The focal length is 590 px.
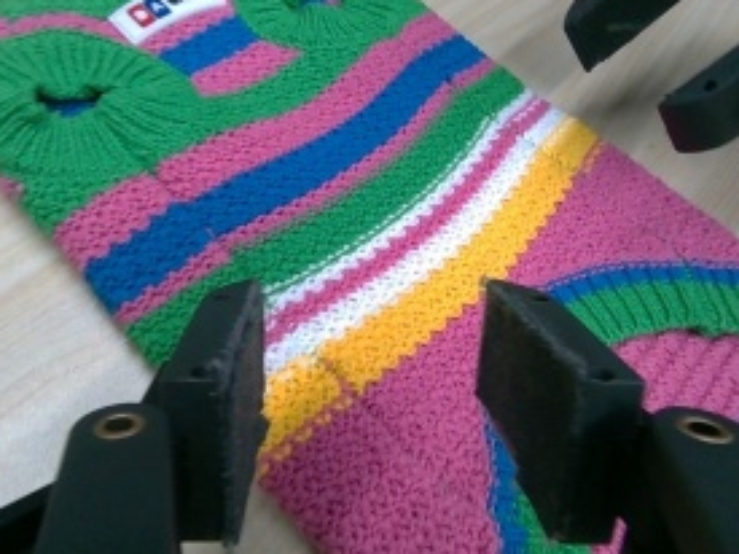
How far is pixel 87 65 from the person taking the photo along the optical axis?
0.567 ft

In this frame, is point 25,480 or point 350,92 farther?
point 350,92

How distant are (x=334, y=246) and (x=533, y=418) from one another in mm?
87

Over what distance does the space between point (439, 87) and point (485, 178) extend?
40 mm

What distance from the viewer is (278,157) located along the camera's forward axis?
0.168 m

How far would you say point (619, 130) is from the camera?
0.230 metres

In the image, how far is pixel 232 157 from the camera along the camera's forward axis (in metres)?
0.162

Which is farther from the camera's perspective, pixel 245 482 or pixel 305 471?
pixel 305 471

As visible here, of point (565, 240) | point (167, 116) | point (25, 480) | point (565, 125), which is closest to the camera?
point (25, 480)

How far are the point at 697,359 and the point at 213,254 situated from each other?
0.458ft

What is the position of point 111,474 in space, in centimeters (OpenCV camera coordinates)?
(-2.6, 2.0, 5.7)

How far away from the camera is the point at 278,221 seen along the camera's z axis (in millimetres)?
157

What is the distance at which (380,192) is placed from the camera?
0.176 m

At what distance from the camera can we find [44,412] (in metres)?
0.124

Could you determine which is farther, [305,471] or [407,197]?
[407,197]

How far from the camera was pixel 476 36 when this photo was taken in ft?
0.791

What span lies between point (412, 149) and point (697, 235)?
0.313 ft

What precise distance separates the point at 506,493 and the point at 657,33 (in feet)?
0.759

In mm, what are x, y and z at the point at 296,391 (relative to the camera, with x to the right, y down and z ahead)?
(-17, 27, 135)

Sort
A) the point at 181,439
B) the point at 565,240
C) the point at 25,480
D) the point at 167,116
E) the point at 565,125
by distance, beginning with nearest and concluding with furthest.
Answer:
the point at 181,439 < the point at 25,480 < the point at 167,116 < the point at 565,240 < the point at 565,125

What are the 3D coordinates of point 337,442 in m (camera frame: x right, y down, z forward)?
(-0.007, 0.037, 0.131)

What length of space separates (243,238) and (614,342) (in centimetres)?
10.7

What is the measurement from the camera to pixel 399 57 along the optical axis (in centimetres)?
20.6
